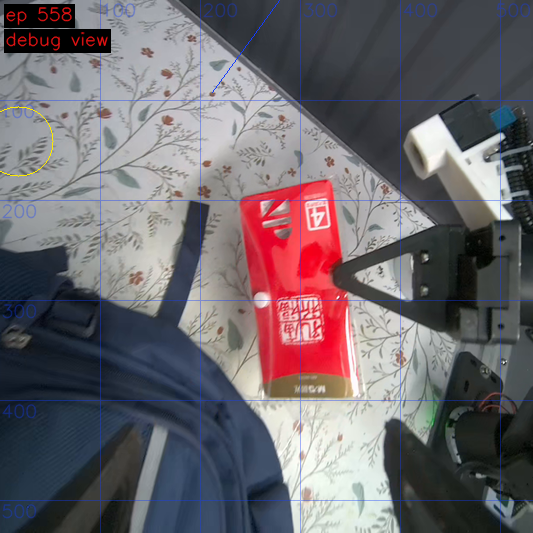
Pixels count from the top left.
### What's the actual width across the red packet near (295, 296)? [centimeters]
7.2

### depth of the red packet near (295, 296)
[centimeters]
24.3

